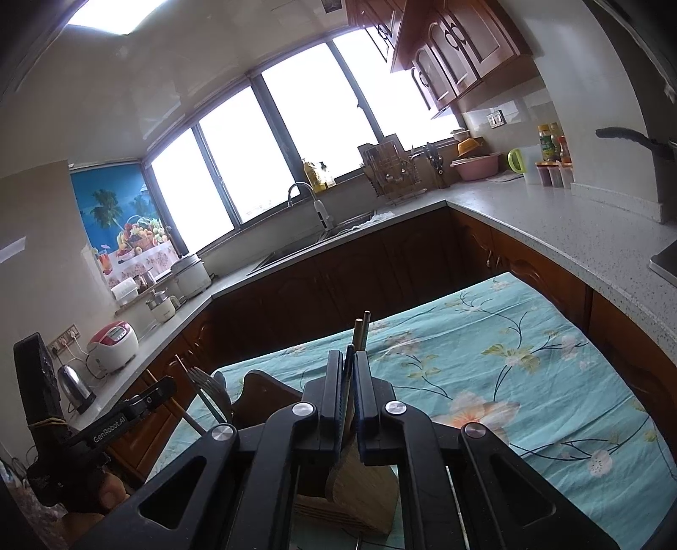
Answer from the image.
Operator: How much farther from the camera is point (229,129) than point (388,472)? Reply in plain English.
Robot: Just about 141.3 cm.
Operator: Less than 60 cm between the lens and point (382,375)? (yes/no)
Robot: Yes
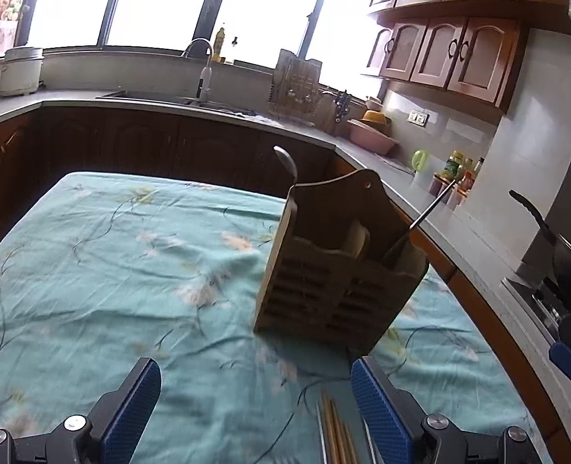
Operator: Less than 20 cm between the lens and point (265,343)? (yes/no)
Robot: No
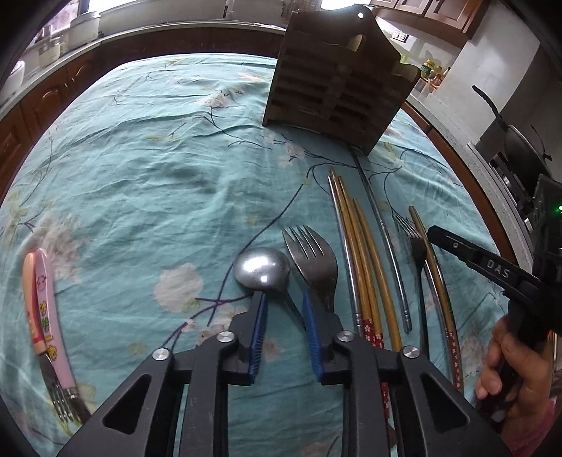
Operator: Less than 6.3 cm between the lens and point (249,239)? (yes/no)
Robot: No
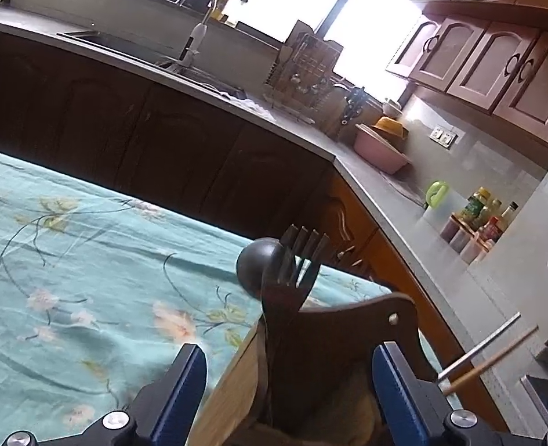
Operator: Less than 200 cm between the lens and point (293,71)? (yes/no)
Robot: Yes
